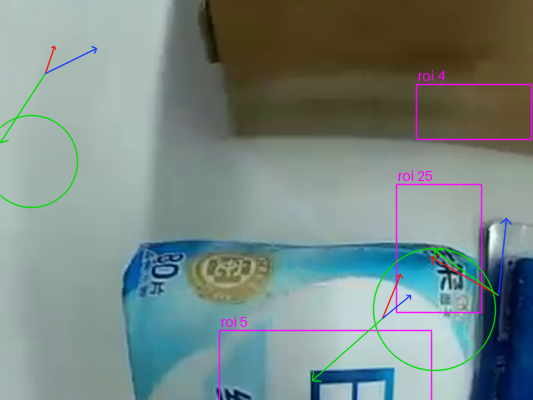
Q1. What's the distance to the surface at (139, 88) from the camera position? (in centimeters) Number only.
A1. 13.8

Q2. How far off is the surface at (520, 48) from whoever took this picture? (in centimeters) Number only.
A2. 6.4

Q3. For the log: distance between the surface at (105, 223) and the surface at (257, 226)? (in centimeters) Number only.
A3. 5.8

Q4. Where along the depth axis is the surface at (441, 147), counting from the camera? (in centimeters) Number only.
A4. 12.7

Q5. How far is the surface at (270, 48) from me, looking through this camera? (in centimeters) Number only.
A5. 7.5

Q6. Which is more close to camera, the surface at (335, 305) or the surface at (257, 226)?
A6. surface at (335, 305)

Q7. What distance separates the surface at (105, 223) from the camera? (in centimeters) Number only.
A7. 12.7

